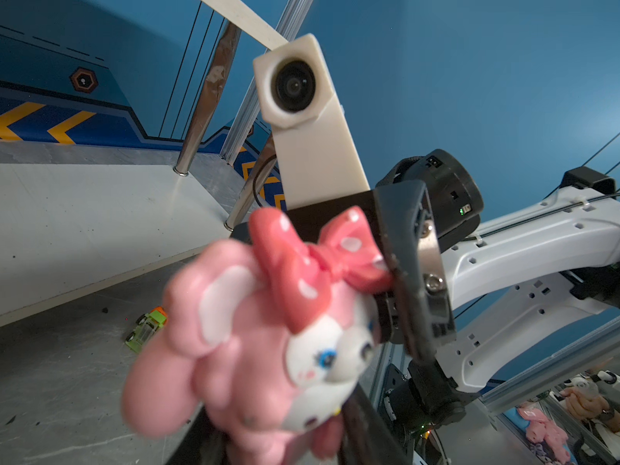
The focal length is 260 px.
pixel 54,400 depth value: 23.0 centimetres
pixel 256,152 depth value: 87.3 centimetres
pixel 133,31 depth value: 46.7 centimetres
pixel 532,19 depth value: 57.7 centimetres
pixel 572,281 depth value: 31.0 centimetres
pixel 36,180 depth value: 29.8 centimetres
